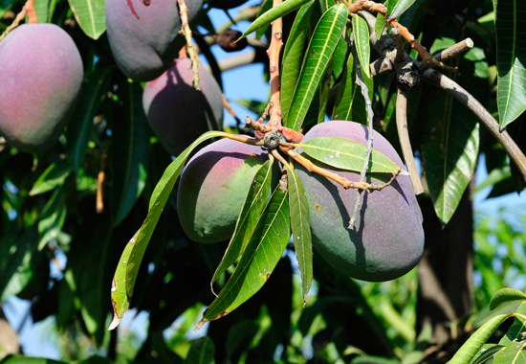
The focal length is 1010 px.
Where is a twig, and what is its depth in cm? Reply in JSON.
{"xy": [370, 141], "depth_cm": 71.4}
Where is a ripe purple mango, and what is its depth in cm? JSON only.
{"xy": [374, 220], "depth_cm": 73.2}
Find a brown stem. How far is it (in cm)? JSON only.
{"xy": [406, 139], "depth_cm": 75.5}
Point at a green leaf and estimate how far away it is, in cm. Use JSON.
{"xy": [145, 233], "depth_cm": 75.2}
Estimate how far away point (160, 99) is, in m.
1.017
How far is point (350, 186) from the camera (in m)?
0.711
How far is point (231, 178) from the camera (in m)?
0.784
